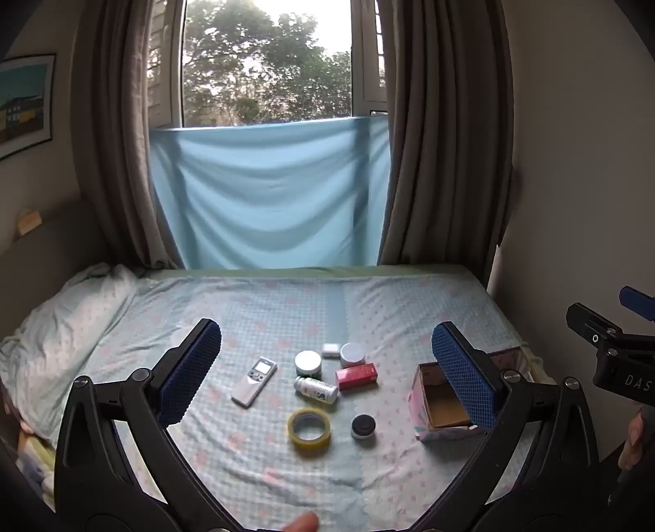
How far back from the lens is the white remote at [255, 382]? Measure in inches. approximately 23.4 in
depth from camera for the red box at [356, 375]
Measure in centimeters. approximately 59.2 cm
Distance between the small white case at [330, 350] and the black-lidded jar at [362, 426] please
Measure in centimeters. approximately 26.4 cm
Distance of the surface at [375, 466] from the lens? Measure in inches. approximately 15.5 in
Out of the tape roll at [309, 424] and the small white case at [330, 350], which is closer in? the tape roll
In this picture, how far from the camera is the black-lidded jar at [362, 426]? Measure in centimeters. approximately 46.0 cm
